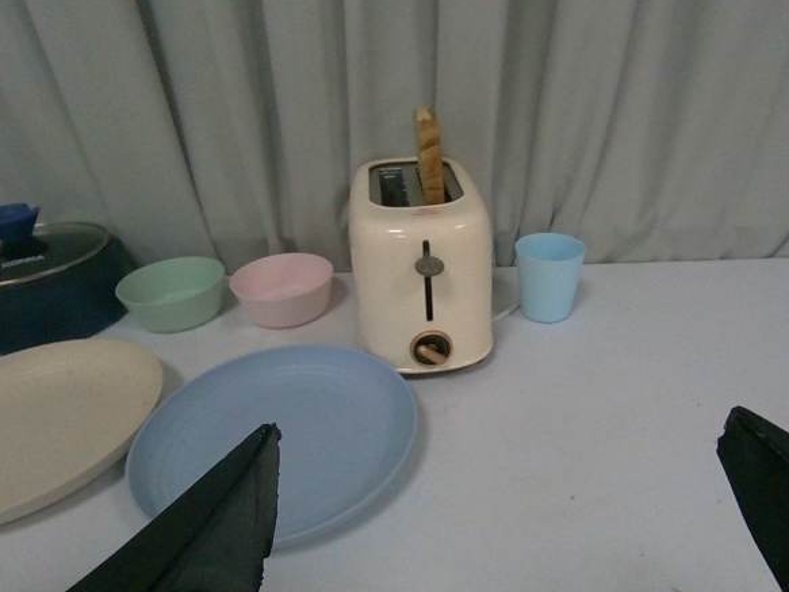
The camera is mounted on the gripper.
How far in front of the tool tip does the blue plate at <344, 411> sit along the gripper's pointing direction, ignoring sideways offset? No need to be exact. About 0.30 m.
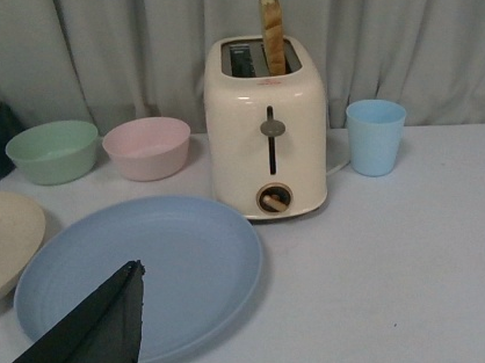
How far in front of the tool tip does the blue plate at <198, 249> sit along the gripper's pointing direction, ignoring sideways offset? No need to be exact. About 0.30 m.
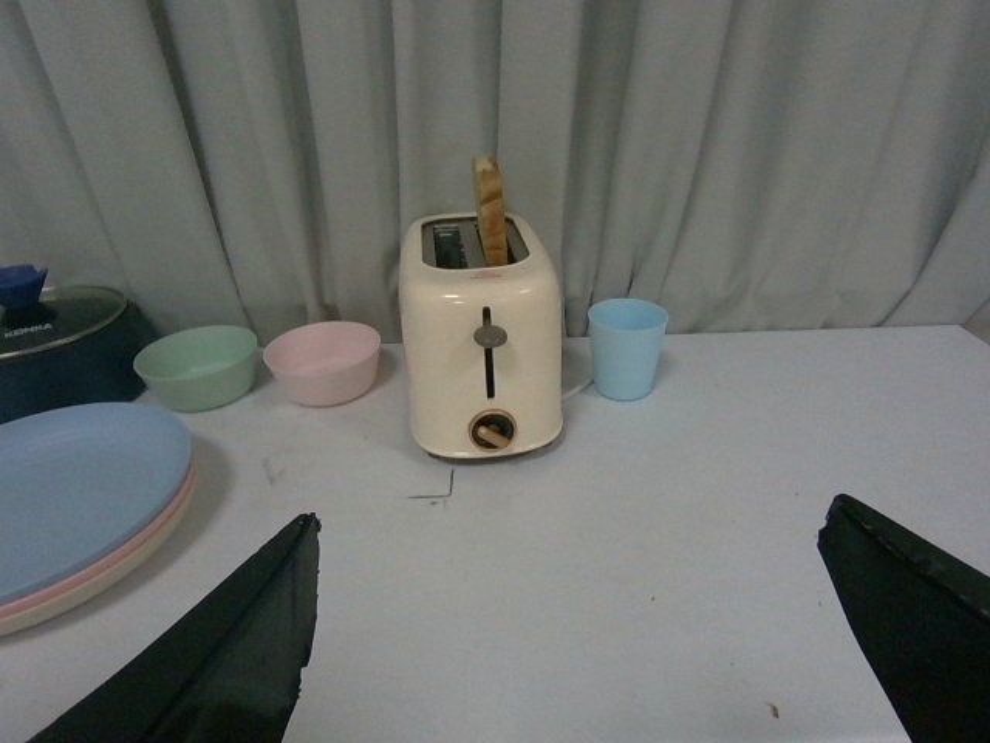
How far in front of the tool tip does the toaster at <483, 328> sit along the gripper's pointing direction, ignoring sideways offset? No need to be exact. About 0.33 m.
